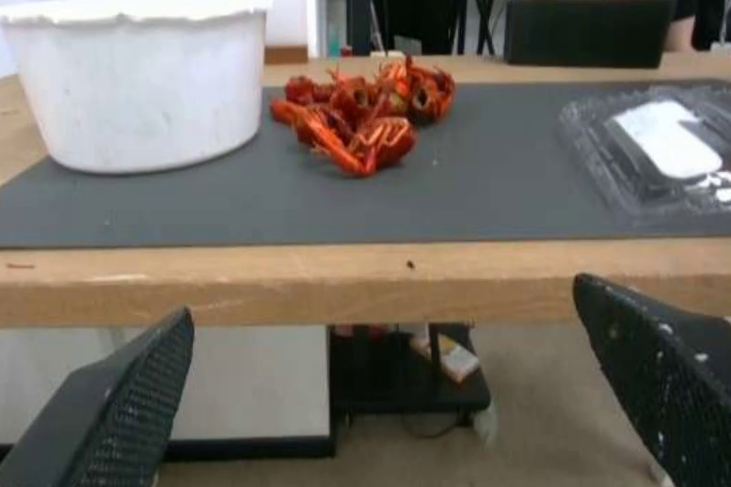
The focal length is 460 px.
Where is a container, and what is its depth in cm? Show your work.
Position in the image: (140, 85)
Endpoints: (25, 88), (260, 79)
Size in the image = sqrt((260 - 25)**2 + (88 - 79)**2) = 235 px
Real size ~ 18.0 cm
Depth = focal length * real size / size in the image = 460 * 18.0 / 235 = 35.2 cm
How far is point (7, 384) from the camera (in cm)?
114.3
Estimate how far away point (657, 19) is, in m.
0.680
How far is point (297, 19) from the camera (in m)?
0.787
